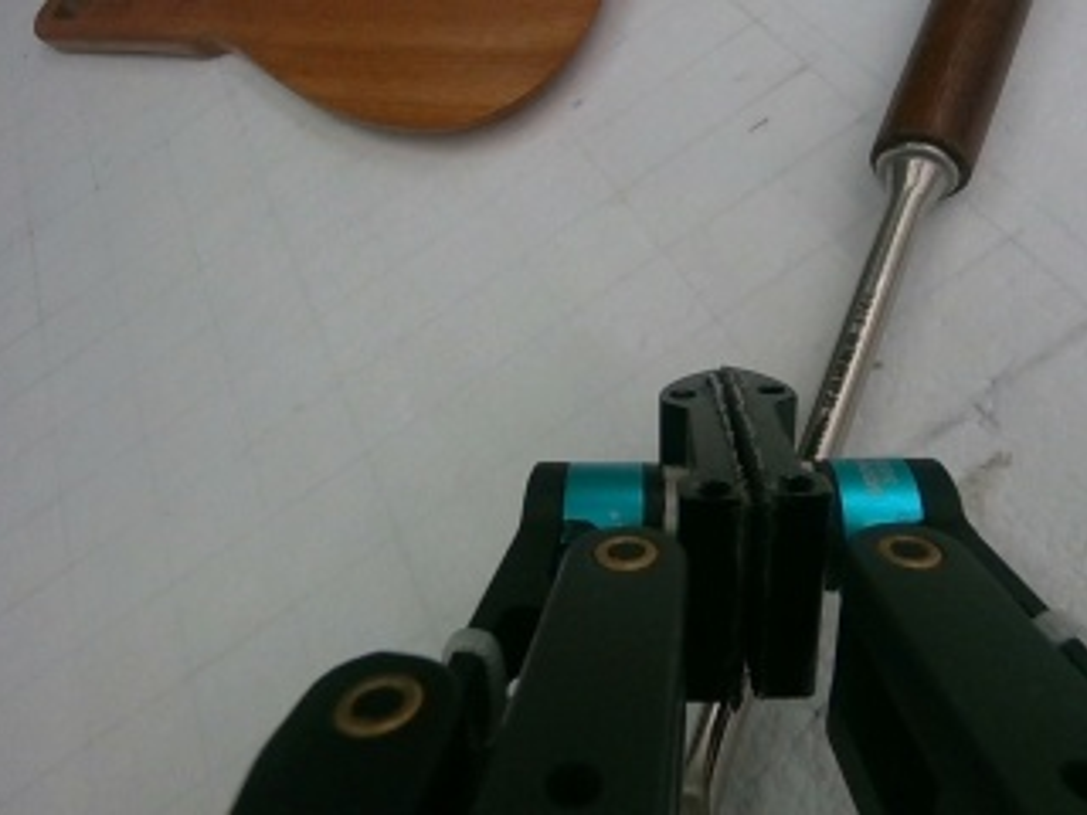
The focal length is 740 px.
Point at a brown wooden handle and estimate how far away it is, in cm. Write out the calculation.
Pixel: (942, 106)
Edge pixels: (908, 68), (998, 99)
Size in the image = sqrt((998 - 908)^2 + (99 - 68)^2) = 95 px
Physical size ≈ 1.6 cm
Distance = focal length * physical size / size in the image = 740 * 1.6 / 95 = 12.5 cm
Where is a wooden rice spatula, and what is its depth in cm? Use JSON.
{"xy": [409, 62], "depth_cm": 18.1}
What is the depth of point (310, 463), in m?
0.148
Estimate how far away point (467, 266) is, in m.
0.157
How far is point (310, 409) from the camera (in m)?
0.154
